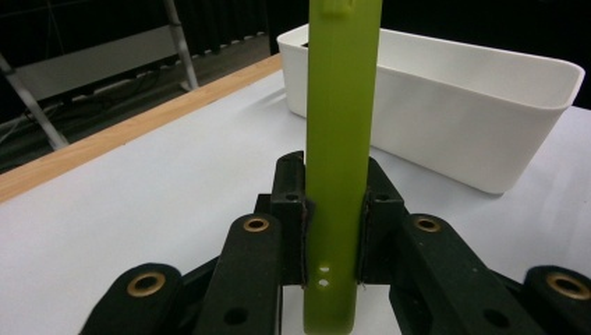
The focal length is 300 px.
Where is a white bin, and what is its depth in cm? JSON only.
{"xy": [470, 101], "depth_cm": 23.1}
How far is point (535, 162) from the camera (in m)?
0.303
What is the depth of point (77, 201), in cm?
30.0
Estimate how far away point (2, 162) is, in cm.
141.8
